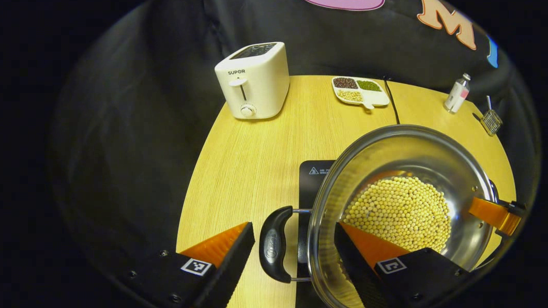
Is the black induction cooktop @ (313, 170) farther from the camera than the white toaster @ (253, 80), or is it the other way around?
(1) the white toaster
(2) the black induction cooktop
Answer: (1) the white toaster
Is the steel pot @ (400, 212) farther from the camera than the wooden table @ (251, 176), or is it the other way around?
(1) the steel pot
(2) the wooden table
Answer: (2) the wooden table
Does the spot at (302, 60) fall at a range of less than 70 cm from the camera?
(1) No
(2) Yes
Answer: (2) Yes
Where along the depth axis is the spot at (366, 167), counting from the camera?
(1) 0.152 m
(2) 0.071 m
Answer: (1) 0.152 m
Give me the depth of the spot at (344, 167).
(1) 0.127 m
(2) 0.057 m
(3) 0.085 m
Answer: (1) 0.127 m
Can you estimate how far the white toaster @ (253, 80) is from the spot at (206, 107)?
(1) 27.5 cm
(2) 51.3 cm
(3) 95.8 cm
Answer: (1) 27.5 cm
